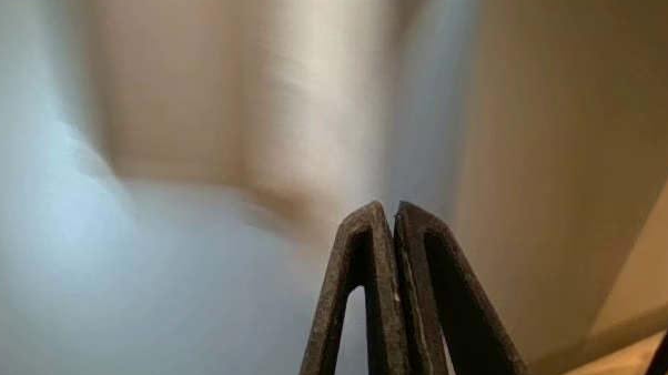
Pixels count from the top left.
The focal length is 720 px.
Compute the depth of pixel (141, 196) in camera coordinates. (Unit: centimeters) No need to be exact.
~61 cm.
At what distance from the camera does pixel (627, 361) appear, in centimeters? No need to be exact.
~131 cm.
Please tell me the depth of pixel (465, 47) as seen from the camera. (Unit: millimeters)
~726 mm.
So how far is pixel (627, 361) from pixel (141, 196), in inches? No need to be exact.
~41 in.
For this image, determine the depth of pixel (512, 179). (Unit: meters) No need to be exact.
~0.96 m.
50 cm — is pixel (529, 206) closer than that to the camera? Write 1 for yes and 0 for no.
0
